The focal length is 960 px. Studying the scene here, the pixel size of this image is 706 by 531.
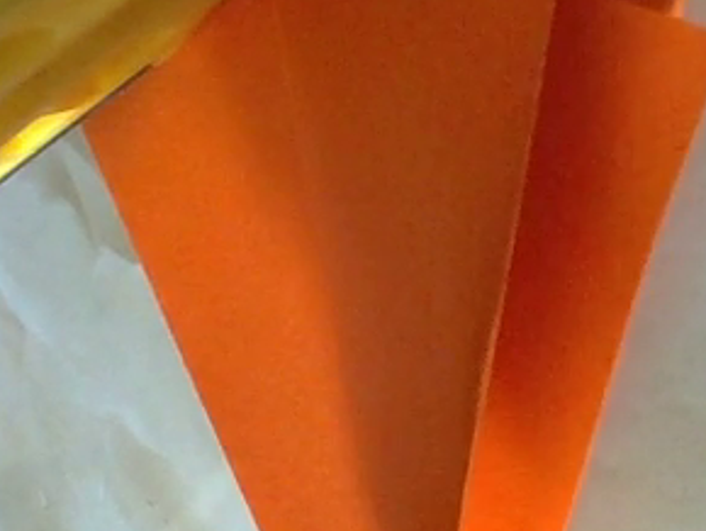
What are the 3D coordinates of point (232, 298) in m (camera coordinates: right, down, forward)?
(-0.013, 0.003, 0.102)

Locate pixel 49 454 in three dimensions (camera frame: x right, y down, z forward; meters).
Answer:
(-0.052, 0.032, 0.161)

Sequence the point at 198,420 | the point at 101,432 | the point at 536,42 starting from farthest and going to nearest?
the point at 101,432 > the point at 198,420 > the point at 536,42

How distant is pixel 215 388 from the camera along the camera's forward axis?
0.109 metres

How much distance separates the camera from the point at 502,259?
0.078 metres

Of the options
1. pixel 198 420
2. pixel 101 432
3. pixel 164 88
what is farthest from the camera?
pixel 101 432

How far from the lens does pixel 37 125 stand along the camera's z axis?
86 mm

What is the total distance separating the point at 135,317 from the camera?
0.417 feet

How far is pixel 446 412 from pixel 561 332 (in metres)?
0.014

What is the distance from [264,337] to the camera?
0.328 feet

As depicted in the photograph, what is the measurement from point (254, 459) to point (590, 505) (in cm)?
4.0

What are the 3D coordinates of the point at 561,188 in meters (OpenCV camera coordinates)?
(0.016, -0.006, 0.073)

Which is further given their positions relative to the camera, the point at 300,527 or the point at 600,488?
the point at 300,527

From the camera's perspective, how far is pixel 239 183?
0.095 meters

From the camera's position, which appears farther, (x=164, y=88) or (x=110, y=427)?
(x=110, y=427)

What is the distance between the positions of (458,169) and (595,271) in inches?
0.52

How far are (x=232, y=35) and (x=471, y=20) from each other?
0.026 metres

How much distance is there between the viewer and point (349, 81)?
81mm

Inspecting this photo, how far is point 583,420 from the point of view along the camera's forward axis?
8.0cm

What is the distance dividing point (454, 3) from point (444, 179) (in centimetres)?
1.4

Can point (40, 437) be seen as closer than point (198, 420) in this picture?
No

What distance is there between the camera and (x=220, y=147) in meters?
0.095
